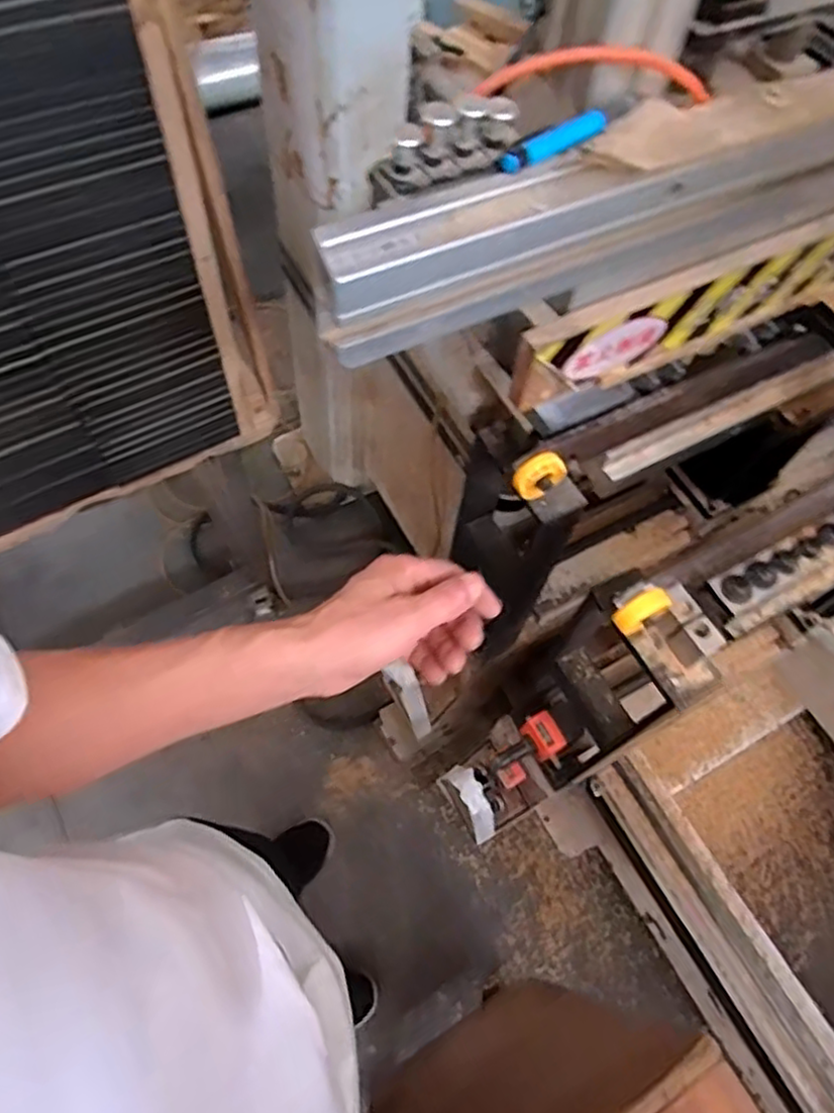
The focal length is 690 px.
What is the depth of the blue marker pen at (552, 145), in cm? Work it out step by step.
Edges: (497, 167), (607, 116)
Actual size parallel to the image plane: about 7.3 cm
Apparent size = sqrt((607 - 497)^2 + (167 - 116)^2) = 121 px
Depth = focal length * actual size / apparent size = 690 * 7.3 / 121 = 41.6 cm
